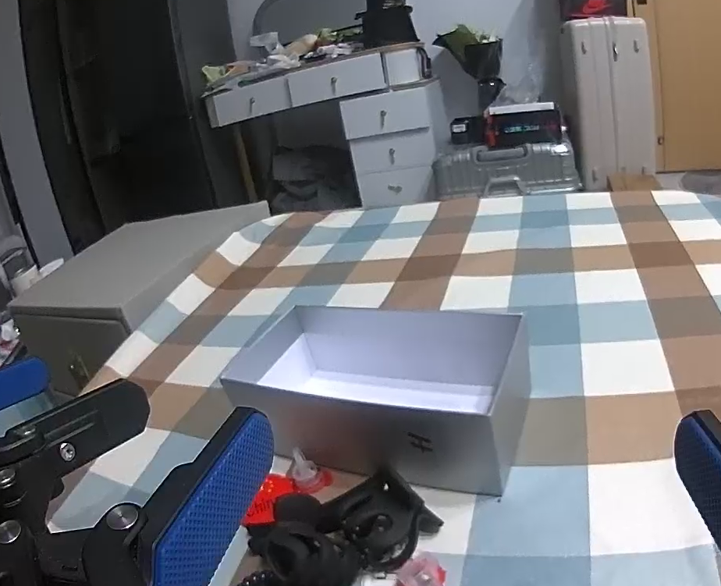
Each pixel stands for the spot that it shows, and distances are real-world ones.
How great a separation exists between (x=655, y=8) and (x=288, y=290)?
2083mm

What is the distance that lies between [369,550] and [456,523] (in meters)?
0.056

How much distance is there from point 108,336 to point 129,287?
2.74 inches

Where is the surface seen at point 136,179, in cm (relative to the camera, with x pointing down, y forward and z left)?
(-54.5, 222.8, 117.5)

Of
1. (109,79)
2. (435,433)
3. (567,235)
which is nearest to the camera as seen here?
(435,433)

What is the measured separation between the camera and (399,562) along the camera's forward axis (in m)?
0.214

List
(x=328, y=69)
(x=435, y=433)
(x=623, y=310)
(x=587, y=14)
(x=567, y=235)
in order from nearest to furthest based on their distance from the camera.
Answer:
(x=435, y=433) → (x=623, y=310) → (x=567, y=235) → (x=587, y=14) → (x=328, y=69)

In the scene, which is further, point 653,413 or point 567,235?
point 567,235

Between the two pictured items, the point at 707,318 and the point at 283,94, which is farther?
the point at 283,94

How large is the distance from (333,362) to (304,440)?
0.100 meters

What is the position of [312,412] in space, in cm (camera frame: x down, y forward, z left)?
(6.9, 27.7, 3.0)

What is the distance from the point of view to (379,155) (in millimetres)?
1820

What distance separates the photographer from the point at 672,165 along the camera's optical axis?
187.1 cm

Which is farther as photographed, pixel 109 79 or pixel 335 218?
pixel 109 79

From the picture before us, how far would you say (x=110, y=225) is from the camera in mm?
2463

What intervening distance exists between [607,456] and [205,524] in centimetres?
24.2

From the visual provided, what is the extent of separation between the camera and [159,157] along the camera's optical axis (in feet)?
6.884

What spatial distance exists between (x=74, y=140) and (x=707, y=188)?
10.595 ft

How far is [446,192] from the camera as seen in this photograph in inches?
61.42

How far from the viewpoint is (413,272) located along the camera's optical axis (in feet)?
1.753

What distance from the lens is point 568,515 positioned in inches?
8.62

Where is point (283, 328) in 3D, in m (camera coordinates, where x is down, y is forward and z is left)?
(0.027, 0.367, 0.060)

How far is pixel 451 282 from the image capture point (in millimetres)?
491
